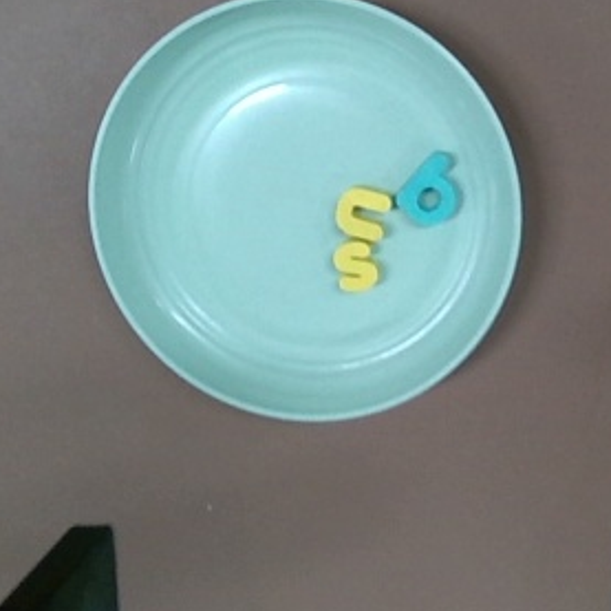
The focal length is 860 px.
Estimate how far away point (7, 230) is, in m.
0.428
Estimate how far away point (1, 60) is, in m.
0.407
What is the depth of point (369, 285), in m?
0.406
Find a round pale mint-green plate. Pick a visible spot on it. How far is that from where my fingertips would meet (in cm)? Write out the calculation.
Where the fingertips would meet: at (372, 550), depth ≈ 16.4 cm
Round pale mint-green plate: at (279, 102), depth ≈ 39.7 cm
Ahead = object depth - fingertip depth = 39.7 - 16.4 = 23.3 cm
Right of the fingertips ≈ -5.9 cm
Down from the fingertips ≈ -12.3 cm
Distance = sqrt(ahead^2 + right^2 + down^2) = sqrt(23.3^2 + (-5.9)^2 + (-12.3)^2) = 27.0 cm
